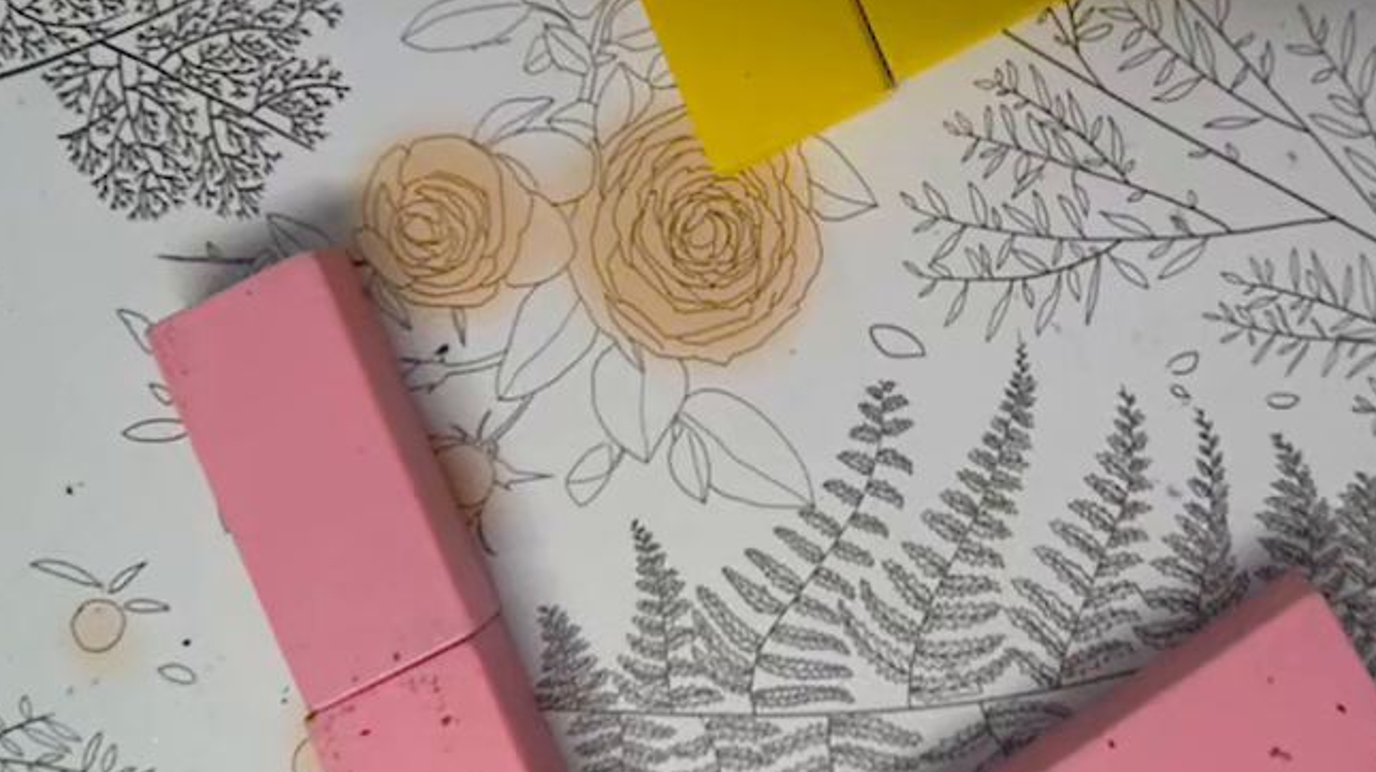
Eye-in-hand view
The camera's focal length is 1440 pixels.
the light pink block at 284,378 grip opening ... 3.2 centimetres
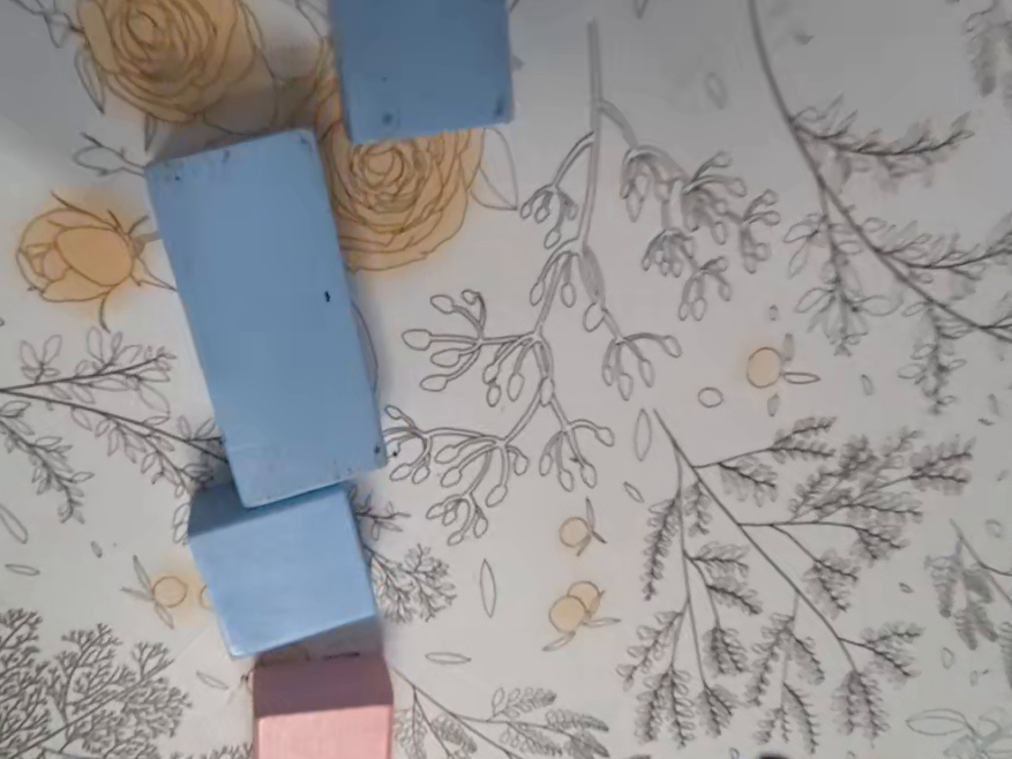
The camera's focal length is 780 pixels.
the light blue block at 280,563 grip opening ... 3.0 centimetres
